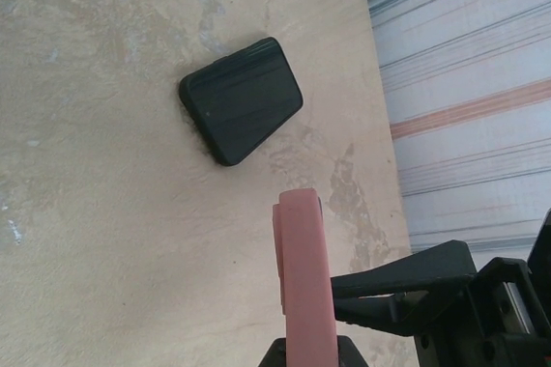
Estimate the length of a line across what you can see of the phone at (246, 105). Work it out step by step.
Real size ≈ 7.4 cm
Opposite edges: (223, 58), (264, 140)
Size in the image = √((264 − 223)² + (140 − 58)²) = 92 px
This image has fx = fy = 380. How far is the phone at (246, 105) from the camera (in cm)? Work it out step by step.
Depth = focal length × real size / size in the image = 380 × 7.4 / 92 = 30.6 cm
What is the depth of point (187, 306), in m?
0.257
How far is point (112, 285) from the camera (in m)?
0.217
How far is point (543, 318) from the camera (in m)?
0.143
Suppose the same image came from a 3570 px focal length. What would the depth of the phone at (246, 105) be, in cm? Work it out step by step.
Depth = focal length × real size / size in the image = 3570 × 7.4 / 92 = 287.2 cm
